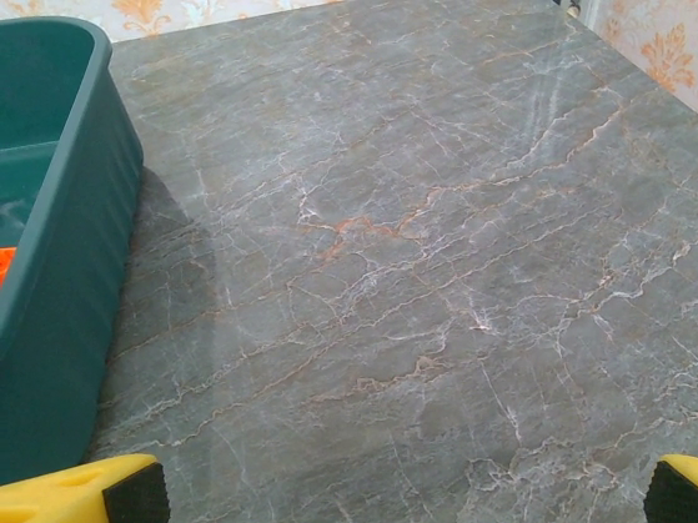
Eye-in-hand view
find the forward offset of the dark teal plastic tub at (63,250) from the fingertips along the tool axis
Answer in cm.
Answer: 7.9 cm
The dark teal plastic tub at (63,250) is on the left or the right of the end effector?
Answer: left
